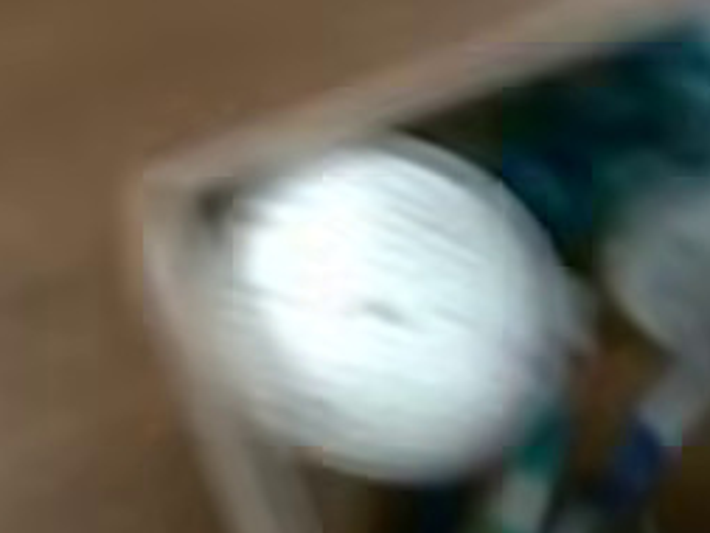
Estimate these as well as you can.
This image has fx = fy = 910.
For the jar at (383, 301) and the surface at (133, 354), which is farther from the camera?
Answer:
Farther: the surface at (133, 354)
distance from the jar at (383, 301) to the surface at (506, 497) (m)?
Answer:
They're about 0.11m apart.
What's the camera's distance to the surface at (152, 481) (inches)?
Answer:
The depth is 11in.
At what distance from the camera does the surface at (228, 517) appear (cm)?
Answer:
It's roughly 27cm from the lens.
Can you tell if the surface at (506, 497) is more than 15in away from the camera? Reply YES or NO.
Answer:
NO
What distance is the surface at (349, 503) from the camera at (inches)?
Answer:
It's about 11in away.
